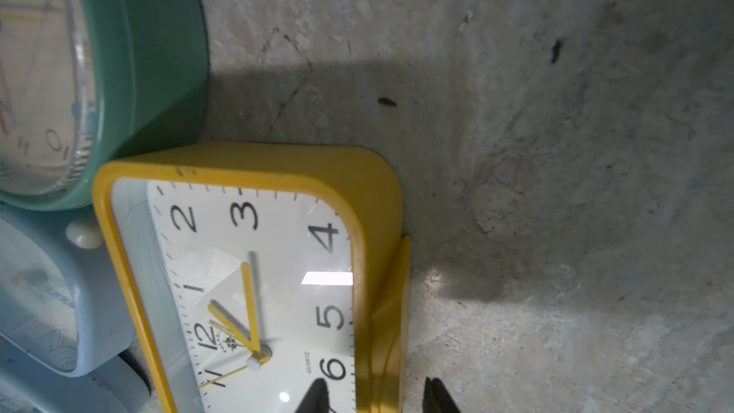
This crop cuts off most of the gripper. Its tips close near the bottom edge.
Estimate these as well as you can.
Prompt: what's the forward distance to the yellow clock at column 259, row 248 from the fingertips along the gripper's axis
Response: 13 millimeters

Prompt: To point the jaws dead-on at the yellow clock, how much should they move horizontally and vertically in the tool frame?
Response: left: 34 millimeters; up: 43 millimeters

